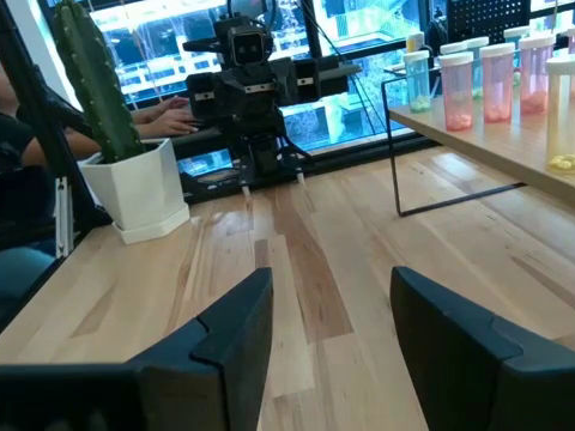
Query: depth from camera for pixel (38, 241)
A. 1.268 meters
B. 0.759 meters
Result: B
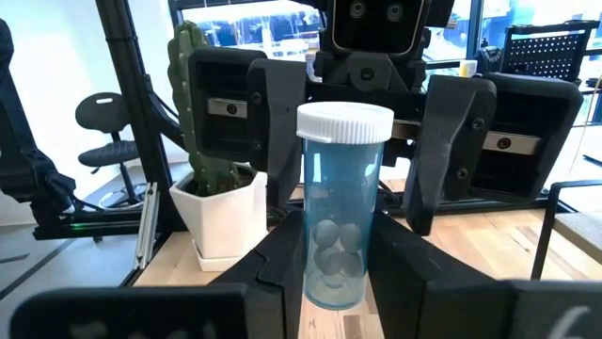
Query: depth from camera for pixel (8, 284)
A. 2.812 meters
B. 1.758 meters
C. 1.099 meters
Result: B
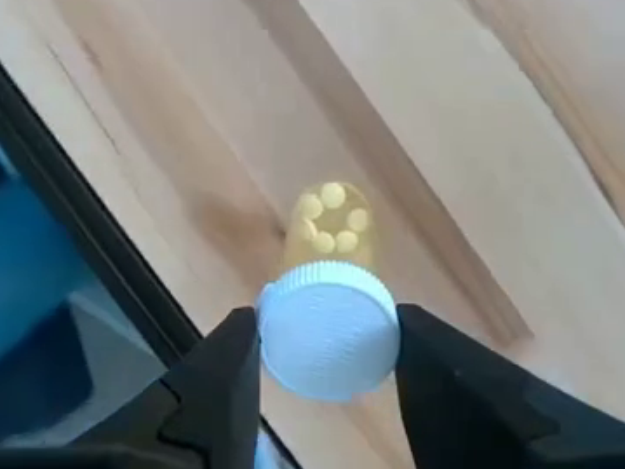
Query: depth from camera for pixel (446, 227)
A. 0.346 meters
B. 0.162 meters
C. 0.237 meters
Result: B
